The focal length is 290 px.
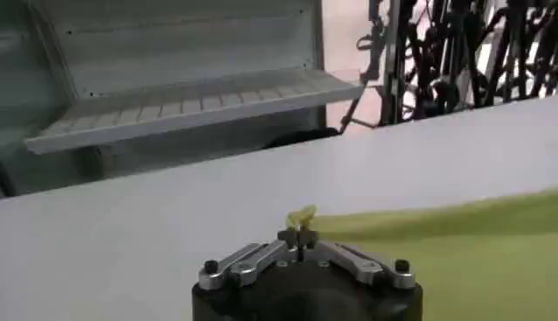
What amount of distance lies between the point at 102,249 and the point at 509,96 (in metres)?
1.505

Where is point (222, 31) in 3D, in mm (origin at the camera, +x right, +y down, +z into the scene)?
(-202, -460, 1037)

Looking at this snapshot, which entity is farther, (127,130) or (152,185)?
(127,130)

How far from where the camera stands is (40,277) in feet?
0.729

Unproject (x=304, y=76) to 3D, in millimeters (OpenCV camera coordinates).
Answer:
(93, -304, 1050)

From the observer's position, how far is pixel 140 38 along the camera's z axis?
0.973m

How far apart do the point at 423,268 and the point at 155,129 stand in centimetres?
72.2

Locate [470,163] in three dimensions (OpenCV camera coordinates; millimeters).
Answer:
(216, 3, 324)

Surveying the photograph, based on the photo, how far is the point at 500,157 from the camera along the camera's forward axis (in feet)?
1.083

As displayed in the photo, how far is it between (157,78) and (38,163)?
462 millimetres

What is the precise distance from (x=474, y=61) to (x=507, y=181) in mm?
1168

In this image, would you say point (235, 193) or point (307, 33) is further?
point (307, 33)

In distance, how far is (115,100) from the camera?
0.952m

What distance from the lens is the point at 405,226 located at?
232 millimetres

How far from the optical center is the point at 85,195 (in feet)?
1.067

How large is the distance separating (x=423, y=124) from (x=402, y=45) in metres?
0.710

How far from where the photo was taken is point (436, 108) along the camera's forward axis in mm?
1181

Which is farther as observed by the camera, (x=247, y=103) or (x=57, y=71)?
(x=57, y=71)

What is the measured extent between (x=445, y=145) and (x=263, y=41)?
88.5 cm

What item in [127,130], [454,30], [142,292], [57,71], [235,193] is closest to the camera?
[142,292]

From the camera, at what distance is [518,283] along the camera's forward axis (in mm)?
185

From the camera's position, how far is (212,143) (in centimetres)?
115.1

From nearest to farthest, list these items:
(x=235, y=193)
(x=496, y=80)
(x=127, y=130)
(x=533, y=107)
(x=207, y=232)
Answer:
1. (x=207, y=232)
2. (x=235, y=193)
3. (x=533, y=107)
4. (x=127, y=130)
5. (x=496, y=80)
